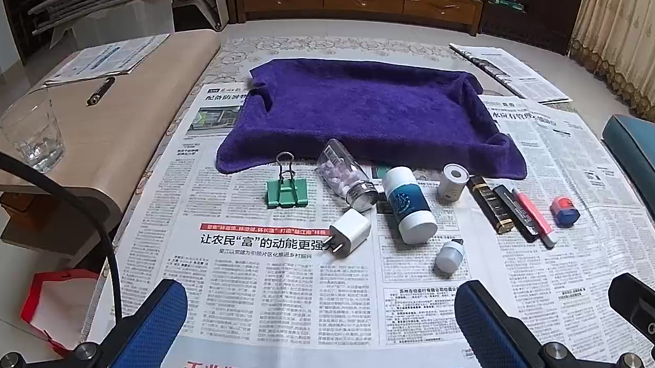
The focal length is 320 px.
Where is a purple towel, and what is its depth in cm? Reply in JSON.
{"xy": [394, 115], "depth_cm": 44.1}
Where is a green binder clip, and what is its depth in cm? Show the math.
Position in the image: (285, 192)
Edges: (267, 180), (305, 178)
Size in pixels = sqrt((305 - 267)**2 + (180 - 178)**2) = 38 px
Actual size ~ 4.0 cm
Distance = focal length * actual size / size in pixels = 320 * 4.0 / 38 = 33.7 cm
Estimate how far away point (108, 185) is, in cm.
29.8
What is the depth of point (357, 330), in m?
0.241
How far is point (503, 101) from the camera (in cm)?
49.9
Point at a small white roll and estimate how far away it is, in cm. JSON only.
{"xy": [455, 175], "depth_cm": 33.3}
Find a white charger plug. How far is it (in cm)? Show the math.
Position in the image: (348, 232)
Edges: (329, 250), (364, 215)
Size in pixels = sqrt((364 - 329)**2 + (250 - 215)**2) = 49 px
Actual size ~ 4.6 cm
Distance = focal length * actual size / size in pixels = 320 * 4.6 / 49 = 30.0 cm
